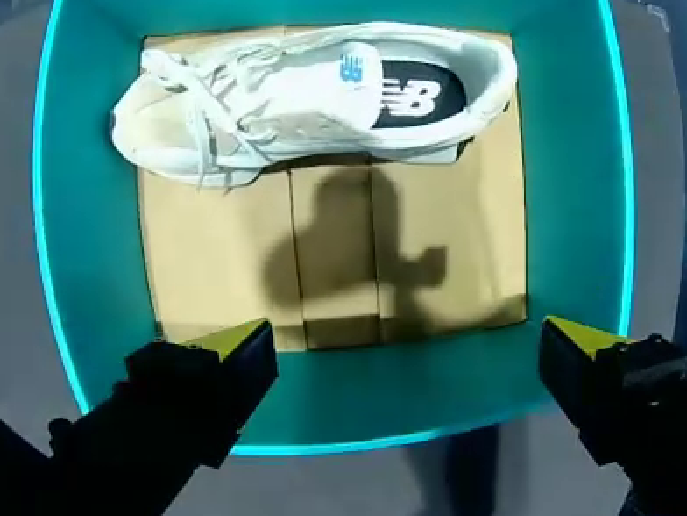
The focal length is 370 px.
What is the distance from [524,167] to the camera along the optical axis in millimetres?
305

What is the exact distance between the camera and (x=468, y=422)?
0.662 ft

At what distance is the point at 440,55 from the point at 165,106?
196mm

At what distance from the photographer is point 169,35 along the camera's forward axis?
0.269 metres

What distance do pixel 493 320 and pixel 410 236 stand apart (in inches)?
4.60

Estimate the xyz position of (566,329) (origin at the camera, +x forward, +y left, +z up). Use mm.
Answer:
(96, -65, -24)

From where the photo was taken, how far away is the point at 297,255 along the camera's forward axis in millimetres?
311

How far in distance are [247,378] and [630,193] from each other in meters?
0.232

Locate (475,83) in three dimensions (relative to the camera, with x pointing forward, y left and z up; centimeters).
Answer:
(22.1, -8.9, 11.8)

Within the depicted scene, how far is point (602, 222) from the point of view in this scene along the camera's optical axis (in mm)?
209

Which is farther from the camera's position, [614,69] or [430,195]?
[430,195]

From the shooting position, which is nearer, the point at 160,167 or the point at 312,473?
the point at 160,167

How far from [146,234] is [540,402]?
1.099 ft

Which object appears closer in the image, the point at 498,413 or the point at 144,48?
the point at 498,413

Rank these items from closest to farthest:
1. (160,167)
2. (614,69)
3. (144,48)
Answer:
(614,69) → (160,167) → (144,48)

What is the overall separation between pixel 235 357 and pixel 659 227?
484mm

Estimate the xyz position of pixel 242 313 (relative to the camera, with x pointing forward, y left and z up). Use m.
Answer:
(0.318, 0.089, -0.050)

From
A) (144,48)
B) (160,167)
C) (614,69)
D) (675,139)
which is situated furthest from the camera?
(675,139)

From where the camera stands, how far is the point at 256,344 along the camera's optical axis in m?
0.107

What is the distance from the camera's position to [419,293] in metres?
0.321

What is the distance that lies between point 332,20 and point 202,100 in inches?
5.76

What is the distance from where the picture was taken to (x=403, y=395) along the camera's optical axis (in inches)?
9.62

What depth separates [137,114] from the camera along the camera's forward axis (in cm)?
22.3
